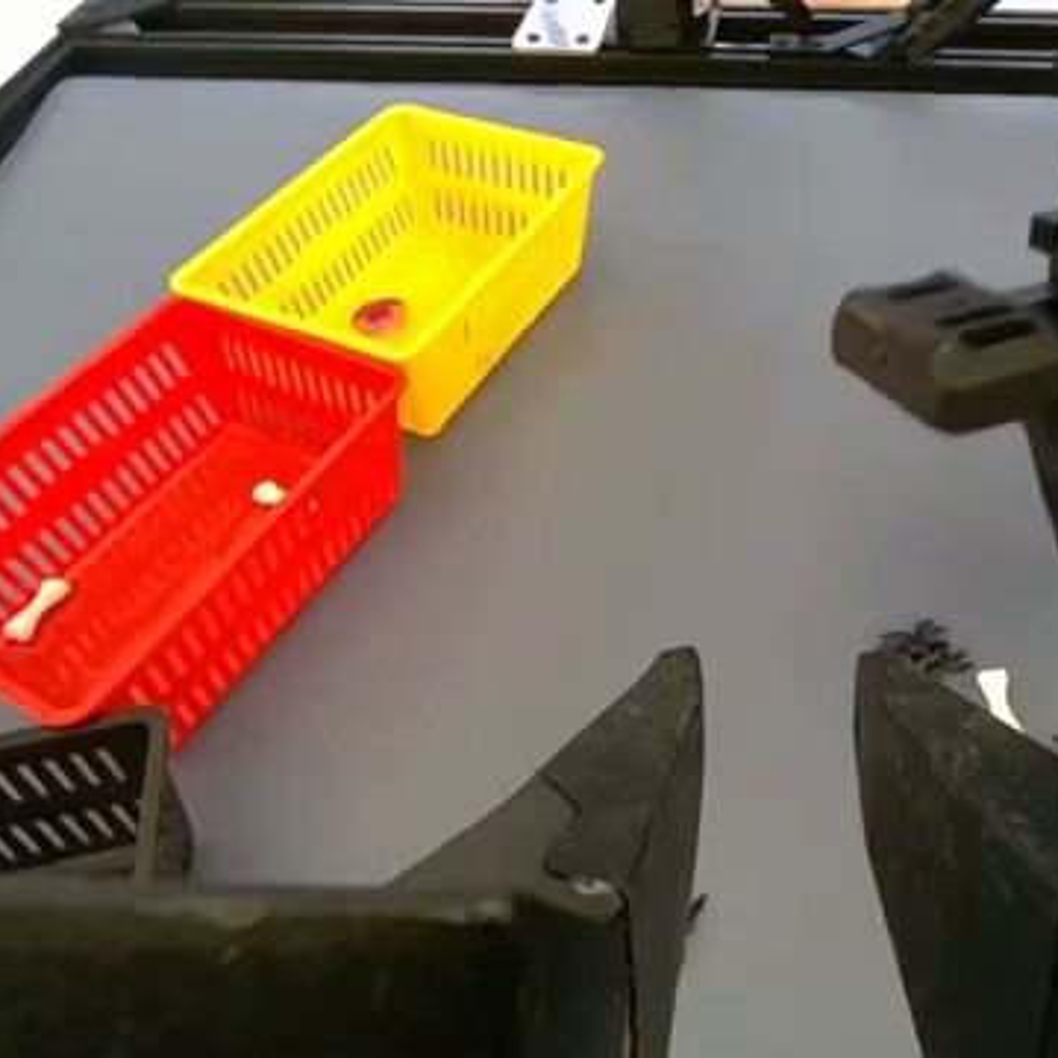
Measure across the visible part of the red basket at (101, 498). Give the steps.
Real size ≈ 11.7 cm
Edges: (28, 405), (279, 627)
Size in the image = √((279 - 28)² + (627 - 405)²) = 335 px
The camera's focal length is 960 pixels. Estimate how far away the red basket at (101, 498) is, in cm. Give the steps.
Depth = focal length × real size / size in the image = 960 × 11.7 / 335 = 33.5 cm
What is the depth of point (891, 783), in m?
0.088
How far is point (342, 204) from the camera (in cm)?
42.6
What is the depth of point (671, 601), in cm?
33.5
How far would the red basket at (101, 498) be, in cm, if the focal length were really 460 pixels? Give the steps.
Depth = focal length × real size / size in the image = 460 × 11.7 / 335 = 16.1 cm
